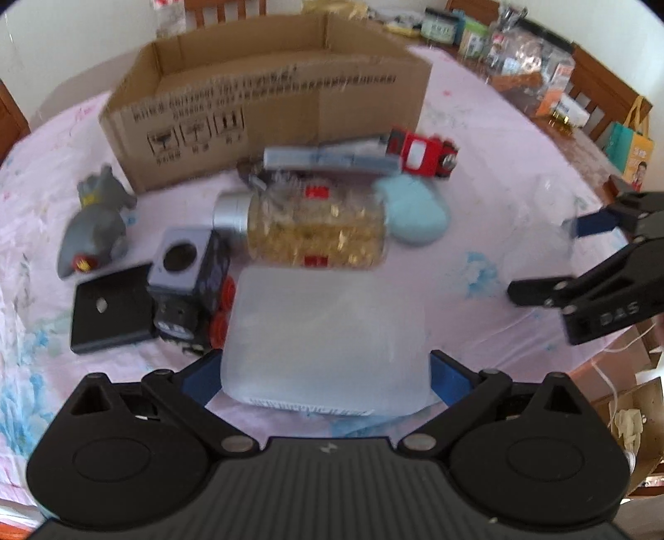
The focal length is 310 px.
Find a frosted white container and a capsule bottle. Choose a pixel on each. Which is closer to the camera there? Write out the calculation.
Frosted white container: pixel (326, 332), depth ≈ 12.4 cm
Capsule bottle: pixel (309, 229), depth ≈ 15.4 cm
Depths: 12.4 < 15.4
Closer: frosted white container
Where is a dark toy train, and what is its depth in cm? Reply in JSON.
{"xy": [189, 286], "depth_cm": 12.1}
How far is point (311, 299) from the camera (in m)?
0.131
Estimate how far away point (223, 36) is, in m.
0.297
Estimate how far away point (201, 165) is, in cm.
21.0
